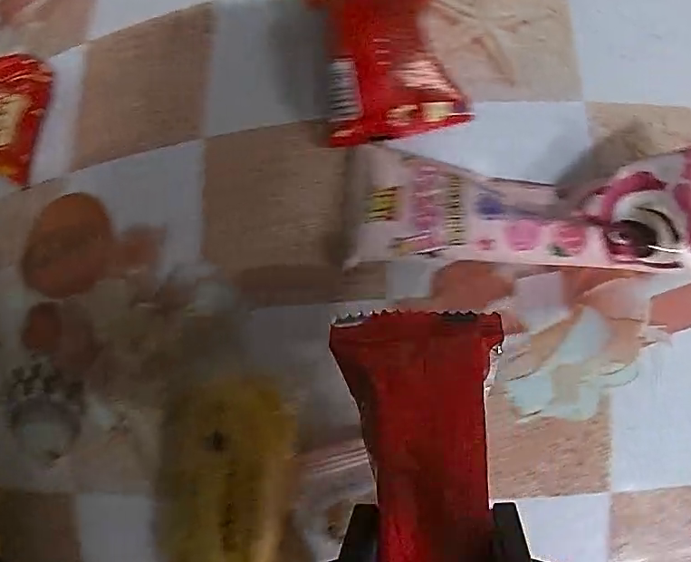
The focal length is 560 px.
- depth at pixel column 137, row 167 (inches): 8
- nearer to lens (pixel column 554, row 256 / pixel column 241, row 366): pixel column 554, row 256
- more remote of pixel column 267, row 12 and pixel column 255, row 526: pixel column 267, row 12
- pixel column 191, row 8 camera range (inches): 8
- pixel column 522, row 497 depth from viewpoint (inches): 6
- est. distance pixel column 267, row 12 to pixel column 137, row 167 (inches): 3
